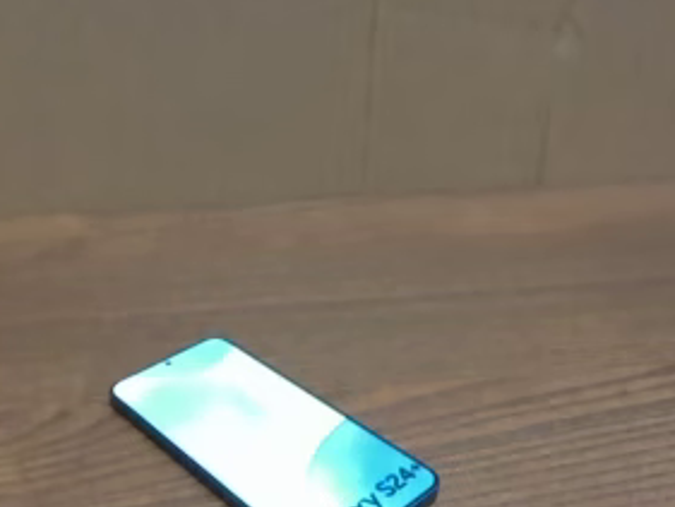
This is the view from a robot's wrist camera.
### How far from the camera would you say the brown cardboard wall at pixel 243,44 is? Answer in millimeters. Digits only.
579

### Find the depth of the spot at pixel 92,30. Answer in millimeters. Digits only.
552

### Between the spot at pixel 116,68 and the spot at pixel 291,332, which is at greater depth?
spot at pixel 116,68

### Is the spot at pixel 584,340 in excess of 300 mm from the lens? True or false?
True.

### Depth reading at the spot at pixel 508,70? Answer in millimeters. Digits only.
628

